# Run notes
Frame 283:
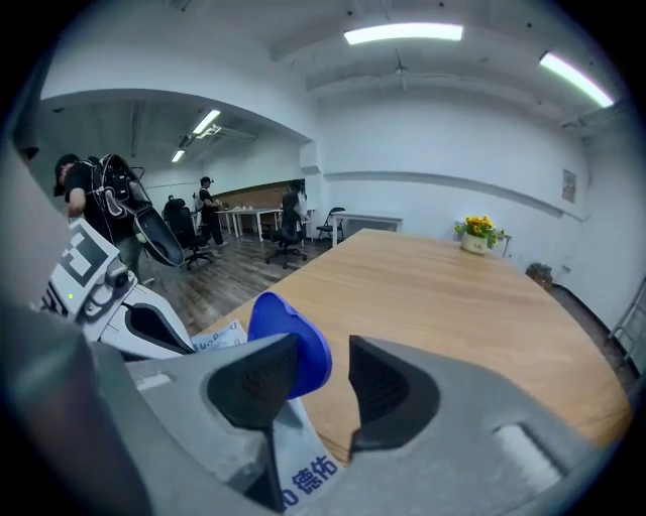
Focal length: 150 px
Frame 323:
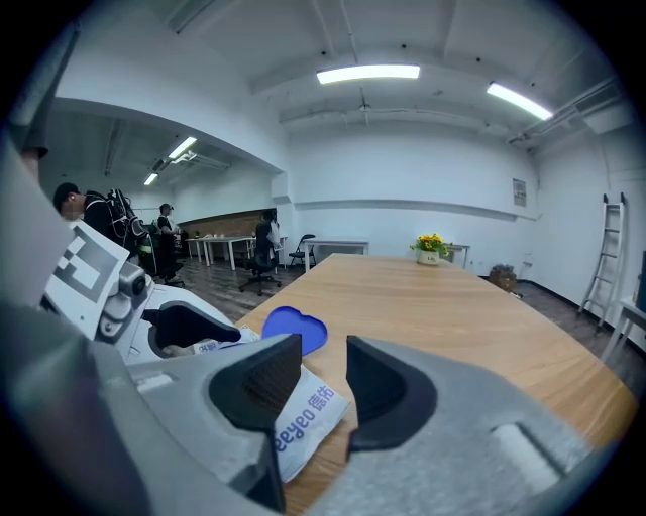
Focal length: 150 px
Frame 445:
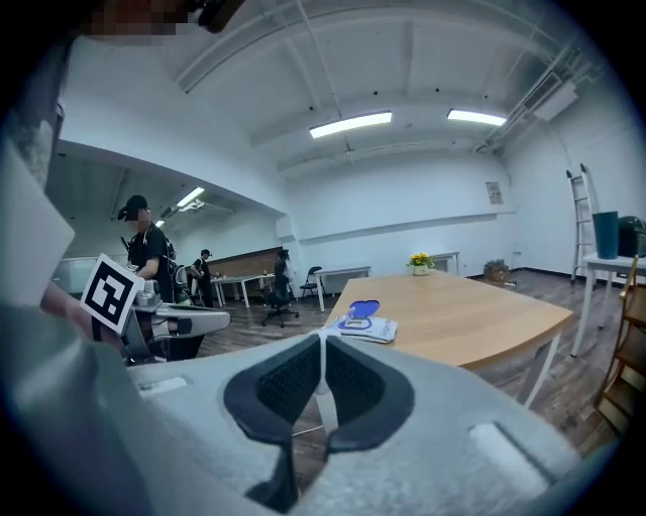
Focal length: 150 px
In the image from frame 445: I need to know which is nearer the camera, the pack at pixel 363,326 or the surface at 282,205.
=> The pack at pixel 363,326
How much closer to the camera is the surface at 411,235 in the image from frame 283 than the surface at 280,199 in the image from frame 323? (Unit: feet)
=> 7.1 feet
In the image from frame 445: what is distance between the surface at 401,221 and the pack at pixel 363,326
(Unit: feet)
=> 10.2 feet
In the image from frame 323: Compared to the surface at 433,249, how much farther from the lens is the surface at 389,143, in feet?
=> 5.2 feet
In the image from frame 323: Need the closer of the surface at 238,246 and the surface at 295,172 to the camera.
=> The surface at 295,172
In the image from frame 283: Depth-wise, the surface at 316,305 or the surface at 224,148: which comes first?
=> The surface at 316,305
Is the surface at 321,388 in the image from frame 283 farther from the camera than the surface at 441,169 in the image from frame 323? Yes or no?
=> No
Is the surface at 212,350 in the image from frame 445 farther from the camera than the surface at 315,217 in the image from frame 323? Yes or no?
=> No
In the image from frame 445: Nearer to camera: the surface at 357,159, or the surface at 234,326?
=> The surface at 234,326
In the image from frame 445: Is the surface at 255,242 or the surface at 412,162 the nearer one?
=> The surface at 412,162
